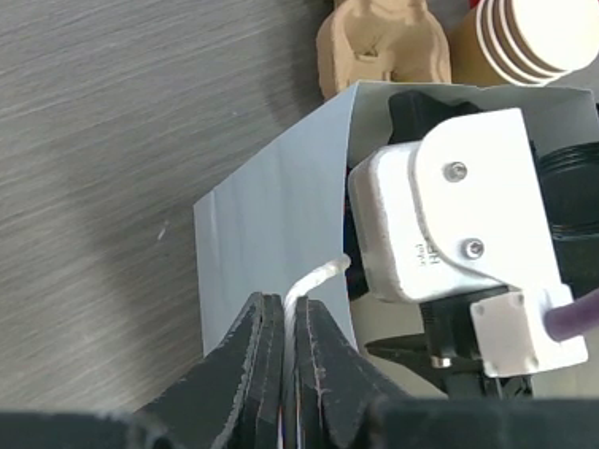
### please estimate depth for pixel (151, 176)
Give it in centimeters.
about 45.5 centimetres

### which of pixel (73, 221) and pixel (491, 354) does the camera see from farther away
pixel (73, 221)

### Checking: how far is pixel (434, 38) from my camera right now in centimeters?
about 49.6 centimetres

